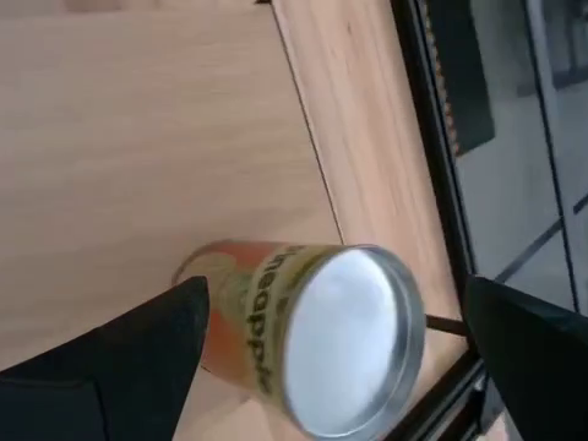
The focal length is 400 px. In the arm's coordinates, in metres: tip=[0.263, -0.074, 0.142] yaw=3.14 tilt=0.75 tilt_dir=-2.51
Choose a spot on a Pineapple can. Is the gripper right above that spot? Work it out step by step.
Pineapple can: pixel (309, 326)
Where the gripper would land: (307, 286)
Gap right in the picture ≈ 0.000 m
Gap up in the picture ≈ -0.013 m
Picture right, in the arm's axes = (cos(yaw), sin(yaw)) = (cos(3.14), sin(3.14)) = (-1.000, 0.002)
Picture up, in the arm's axes = (-sin(yaw), cos(yaw)) = (-0.002, -1.000)
Move = gap right · picture right + gap up · picture up = 0.000 · (-1.000, 0.002) + (-0.013) · (-0.002, -1.000) = (0.000, 0.013) m
Goal = tip + move = (0.263, -0.074) + (0.000, 0.013) = (0.263, -0.061) m
Distance to move = √(0.000² + 0.013²) = 0.013 m
Lined up (within 0.02 m)? 0.013 < 0.02, so yes
